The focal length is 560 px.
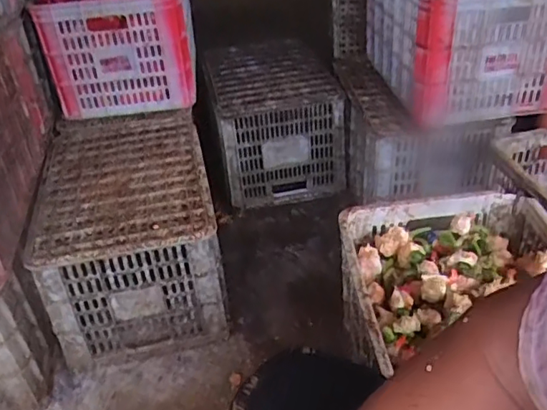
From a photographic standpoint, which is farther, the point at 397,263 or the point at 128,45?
the point at 128,45

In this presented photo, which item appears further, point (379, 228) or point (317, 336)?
point (317, 336)

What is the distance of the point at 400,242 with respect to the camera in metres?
1.032

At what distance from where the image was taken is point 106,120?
56.82 inches

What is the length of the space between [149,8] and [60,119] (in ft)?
1.225

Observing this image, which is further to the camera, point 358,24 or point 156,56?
point 358,24

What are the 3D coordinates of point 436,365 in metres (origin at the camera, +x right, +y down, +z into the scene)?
(0.100, 0.099, 0.346)

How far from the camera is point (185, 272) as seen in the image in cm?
106.7

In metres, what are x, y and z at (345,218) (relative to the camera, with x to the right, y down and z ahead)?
(0.131, 0.024, 1.029)

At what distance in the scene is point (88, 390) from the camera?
1.107m

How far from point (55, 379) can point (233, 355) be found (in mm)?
362

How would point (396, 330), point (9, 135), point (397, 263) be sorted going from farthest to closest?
point (9, 135)
point (397, 263)
point (396, 330)

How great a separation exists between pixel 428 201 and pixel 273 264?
464mm

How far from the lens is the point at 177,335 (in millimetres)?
1142

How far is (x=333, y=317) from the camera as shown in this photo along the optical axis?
4.392 ft

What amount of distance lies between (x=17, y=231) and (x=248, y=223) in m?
0.605

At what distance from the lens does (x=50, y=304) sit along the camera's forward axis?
1040mm

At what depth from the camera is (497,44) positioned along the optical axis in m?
1.160

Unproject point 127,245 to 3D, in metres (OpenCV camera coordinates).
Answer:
(-0.261, 0.073, 1.011)

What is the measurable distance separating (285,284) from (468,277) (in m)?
0.519

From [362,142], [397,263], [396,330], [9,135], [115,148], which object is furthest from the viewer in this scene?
[362,142]

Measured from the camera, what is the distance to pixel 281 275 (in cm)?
135.1

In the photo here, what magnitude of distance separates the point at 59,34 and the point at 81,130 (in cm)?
23.2
